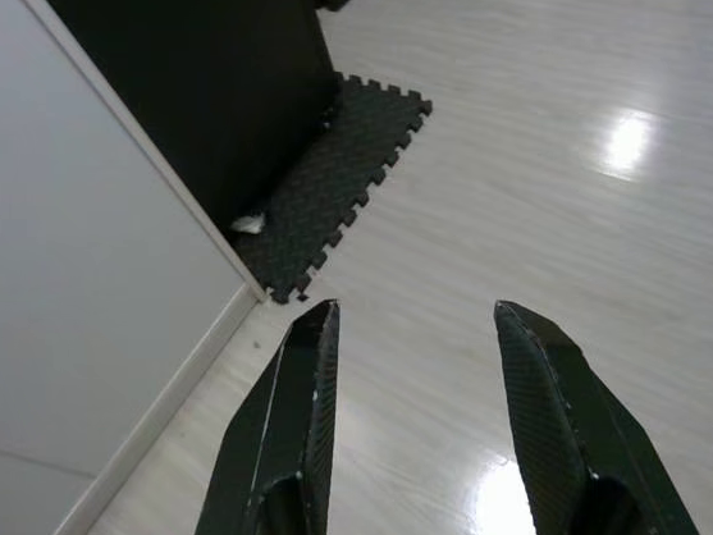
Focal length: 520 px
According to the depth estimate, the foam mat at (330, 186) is 105.0 centimeters from the camera.
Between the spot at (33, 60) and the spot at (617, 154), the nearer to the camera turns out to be the spot at (33, 60).
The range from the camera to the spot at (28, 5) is 48.5 centimeters.
